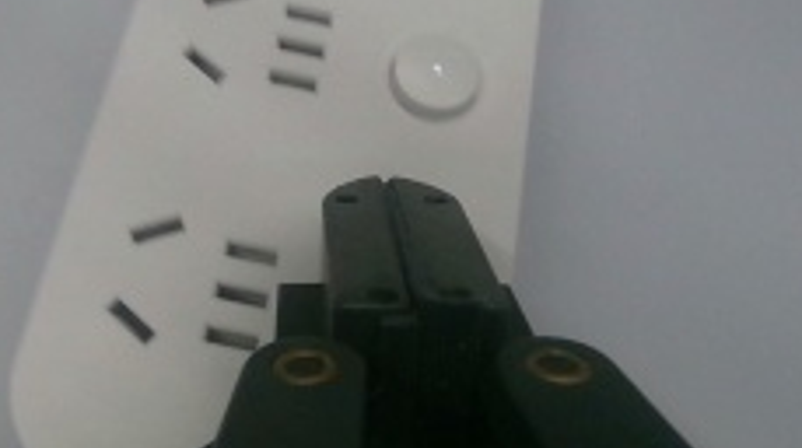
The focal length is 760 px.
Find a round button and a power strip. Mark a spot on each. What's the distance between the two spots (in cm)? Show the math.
Round button: pixel (439, 68), depth ≈ 12.3 cm
Power strip: pixel (323, 64), depth ≈ 12.3 cm
Offset across the image ≈ 1.9 cm
Depth offset = 12.3 − 12.3 = 0.0 cm
Total distance = √(offset across the image² + depth offset²) = √(1.9² + 0.0²) = 1.9 cm
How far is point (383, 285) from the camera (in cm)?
7.5
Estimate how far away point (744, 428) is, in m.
0.138
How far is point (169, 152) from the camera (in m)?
0.115
